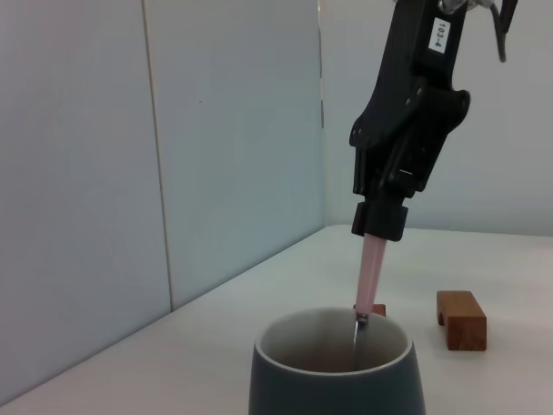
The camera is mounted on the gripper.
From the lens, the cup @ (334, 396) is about 241 mm away.
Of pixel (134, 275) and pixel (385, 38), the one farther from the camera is pixel (385, 38).
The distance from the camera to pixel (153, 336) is 524 mm.
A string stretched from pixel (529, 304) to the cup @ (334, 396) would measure 369 mm.
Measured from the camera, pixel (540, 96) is 759 mm away.
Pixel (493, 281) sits 606 mm from the camera.
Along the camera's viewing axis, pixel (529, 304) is 538 mm out.
